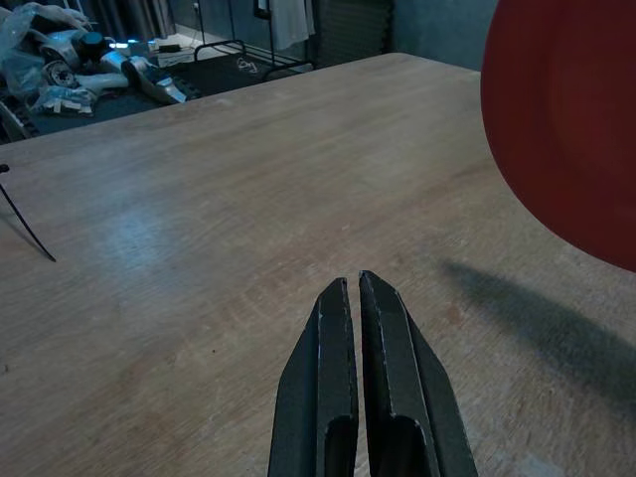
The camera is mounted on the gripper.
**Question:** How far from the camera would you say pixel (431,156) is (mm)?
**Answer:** approximately 458 mm

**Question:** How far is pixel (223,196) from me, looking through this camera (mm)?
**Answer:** approximately 401 mm

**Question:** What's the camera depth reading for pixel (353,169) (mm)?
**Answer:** approximately 439 mm

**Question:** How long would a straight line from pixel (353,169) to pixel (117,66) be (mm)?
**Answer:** approximately 1174 mm

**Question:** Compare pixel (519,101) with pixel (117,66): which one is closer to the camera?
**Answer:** pixel (519,101)

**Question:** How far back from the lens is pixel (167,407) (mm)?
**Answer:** approximately 224 mm

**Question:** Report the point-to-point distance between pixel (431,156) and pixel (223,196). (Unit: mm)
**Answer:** approximately 234 mm

